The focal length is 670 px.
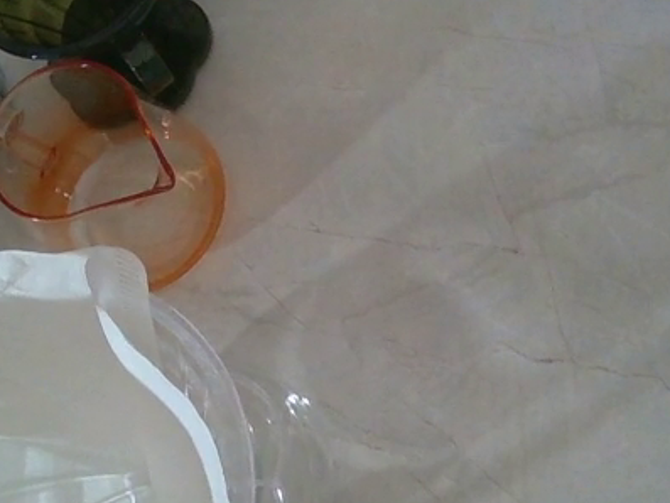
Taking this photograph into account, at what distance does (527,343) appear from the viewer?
31.4cm

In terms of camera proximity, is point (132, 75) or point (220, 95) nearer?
point (132, 75)

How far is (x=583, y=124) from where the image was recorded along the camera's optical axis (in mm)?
344

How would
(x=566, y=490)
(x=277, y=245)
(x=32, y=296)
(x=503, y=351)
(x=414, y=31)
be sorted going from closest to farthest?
(x=32, y=296)
(x=566, y=490)
(x=503, y=351)
(x=277, y=245)
(x=414, y=31)

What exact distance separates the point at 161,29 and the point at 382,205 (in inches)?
5.69

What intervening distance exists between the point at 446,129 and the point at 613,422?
0.530ft

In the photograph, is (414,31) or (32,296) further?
(414,31)

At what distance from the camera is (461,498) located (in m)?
0.296

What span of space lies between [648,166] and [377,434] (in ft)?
0.592

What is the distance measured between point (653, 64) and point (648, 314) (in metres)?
0.125

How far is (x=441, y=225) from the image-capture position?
33.6 cm

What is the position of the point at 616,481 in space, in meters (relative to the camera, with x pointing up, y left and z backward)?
(-0.100, -0.122, -0.292)

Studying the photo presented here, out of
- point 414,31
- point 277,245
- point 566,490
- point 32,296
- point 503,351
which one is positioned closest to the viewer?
point 32,296

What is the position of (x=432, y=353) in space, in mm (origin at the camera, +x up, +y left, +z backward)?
(-49, -46, -318)

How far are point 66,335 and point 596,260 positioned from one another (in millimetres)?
248

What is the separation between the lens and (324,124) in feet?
1.184

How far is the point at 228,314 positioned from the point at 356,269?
0.069 meters

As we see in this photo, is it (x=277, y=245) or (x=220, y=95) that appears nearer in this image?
(x=277, y=245)

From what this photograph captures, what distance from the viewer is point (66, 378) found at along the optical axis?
16.7 cm

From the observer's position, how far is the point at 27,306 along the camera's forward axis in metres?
0.158

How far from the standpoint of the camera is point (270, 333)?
1.081 ft

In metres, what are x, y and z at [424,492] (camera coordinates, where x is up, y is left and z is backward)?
(-0.110, -0.041, -0.298)

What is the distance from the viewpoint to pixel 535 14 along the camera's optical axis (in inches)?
14.37
